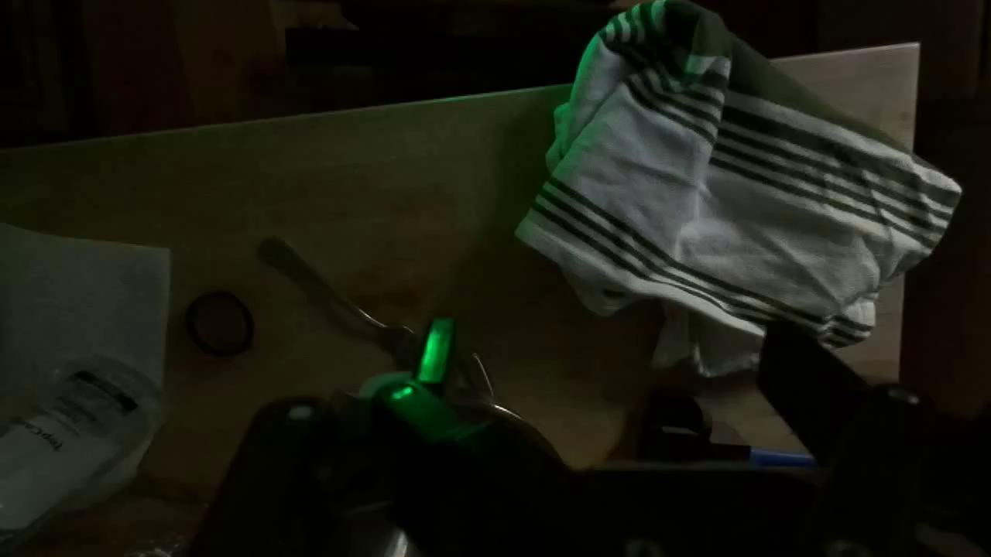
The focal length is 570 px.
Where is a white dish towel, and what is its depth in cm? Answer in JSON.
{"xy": [731, 203], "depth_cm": 46.4}
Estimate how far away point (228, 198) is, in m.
0.493
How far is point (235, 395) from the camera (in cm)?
53.9
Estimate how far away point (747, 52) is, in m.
0.436
